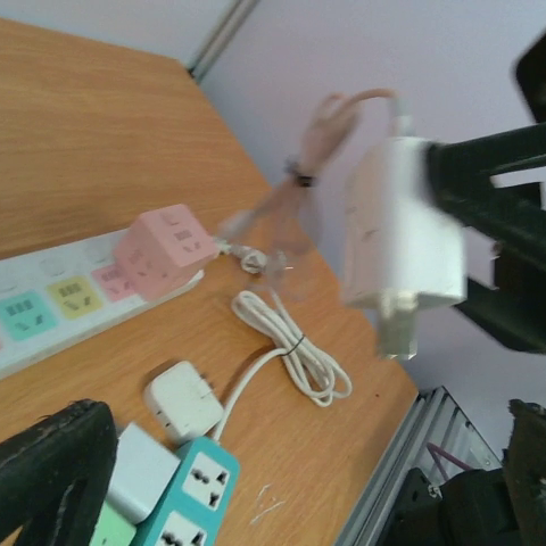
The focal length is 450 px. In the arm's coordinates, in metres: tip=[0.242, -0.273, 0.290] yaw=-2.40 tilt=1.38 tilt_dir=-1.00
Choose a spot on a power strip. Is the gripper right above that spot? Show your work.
Power strip: at (11, 325)
Going straight down, the gripper lands: below the image
Error right in the image ≈ -0.064 m
Error up in the image ≈ 0.157 m
Image right, in the arm's axes = (cos(yaw), sin(yaw)) = (cos(-2.40), sin(-2.40)) = (-0.737, -0.675)
Image up, in the arm's axes = (-sin(yaw), cos(yaw)) = (0.675, -0.737)
Move = error right × image right + error up × image up = -0.064 × (-0.737, -0.675) + 0.157 × (0.675, -0.737) = (0.153, -0.073) m
Target = tip + move = (0.242, -0.273) + (0.153, -0.073) = (0.395, -0.346) m
Distance to move = √(0.153² + (-0.073)²) = 0.170 m
Lined up (within 0.02 m)? 0.170 ≥ 0.02, so no
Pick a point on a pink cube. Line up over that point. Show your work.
Pink cube: at (164, 246)
Going straight down, the gripper lands: below the image
Error right in the image ≈ -0.001 m
Error up in the image ≈ 0.245 m
Image right, in the arm's axes = (cos(yaw), sin(yaw)) = (cos(-2.40), sin(-2.40)) = (-0.737, -0.675)
Image up, in the arm's axes = (-sin(yaw), cos(yaw)) = (0.675, -0.737)
Move = error right × image right + error up × image up = -0.001 × (-0.737, -0.675) + 0.245 × (0.675, -0.737) = (0.166, -0.180) m
Target = tip + move = (0.242, -0.273) + (0.166, -0.180) = (0.408, -0.453) m
Distance to move = √(0.166² + (-0.180)²) = 0.245 m
Already lined up (within 0.02 m)? 0.245 ≥ 0.02, so no
